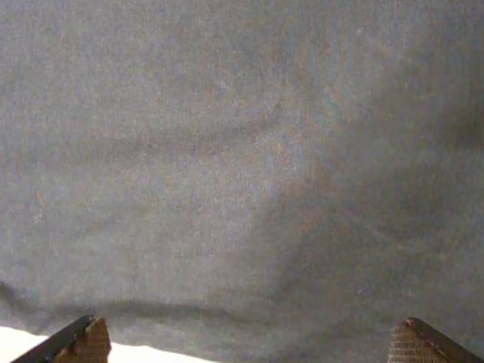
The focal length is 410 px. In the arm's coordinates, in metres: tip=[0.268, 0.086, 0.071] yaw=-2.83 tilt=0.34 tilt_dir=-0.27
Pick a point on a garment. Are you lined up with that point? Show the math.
Garment: pixel (254, 157)
Where the gripper would land: (306, 227)
Offset right in the image ~ -0.022 m
Offset up in the image ~ 0.028 m
Image right, in the arm's axes = (cos(yaw), sin(yaw)) = (cos(-2.83), sin(-2.83)) = (-0.952, -0.307)
Image up, in the arm's axes = (-sin(yaw), cos(yaw)) = (0.307, -0.952)
Move = offset right * image right + offset up * image up = -0.022 * (-0.952, -0.307) + 0.028 * (0.307, -0.952) = (0.030, -0.020) m
Goal = tip + move = (0.268, 0.086) + (0.030, -0.020) = (0.298, 0.066) m
Distance to move = sqrt(0.030**2 + (-0.020)**2) = 0.036 m
Lined up (within 0.02 m)? 0.036 >= 0.02, so no
